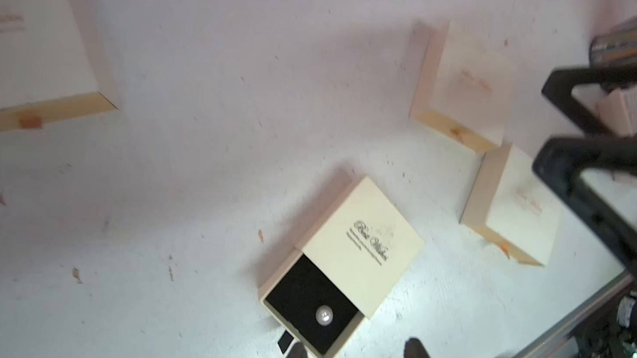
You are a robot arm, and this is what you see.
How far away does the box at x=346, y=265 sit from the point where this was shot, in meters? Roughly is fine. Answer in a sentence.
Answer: The box at x=346, y=265 sits 0.23 meters from the camera.
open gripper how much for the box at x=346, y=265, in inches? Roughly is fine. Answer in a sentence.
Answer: A grasp on the box at x=346, y=265 requires a jaw opening of about 3 inches.
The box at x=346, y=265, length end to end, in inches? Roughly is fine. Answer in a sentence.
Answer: Taking its longest dimension, the box at x=346, y=265 measures about 5 inches.
